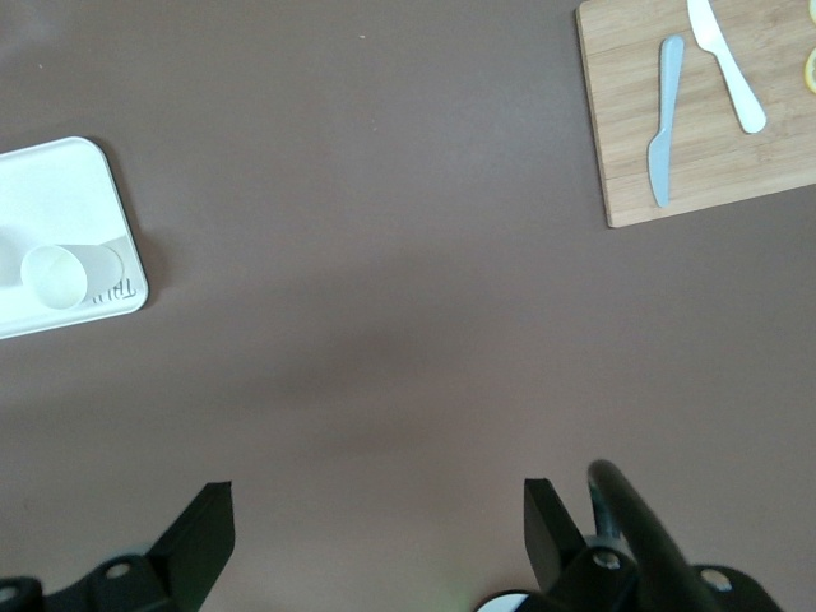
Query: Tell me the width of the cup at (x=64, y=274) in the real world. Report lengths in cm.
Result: 7 cm.
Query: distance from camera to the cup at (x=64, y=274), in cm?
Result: 59 cm.
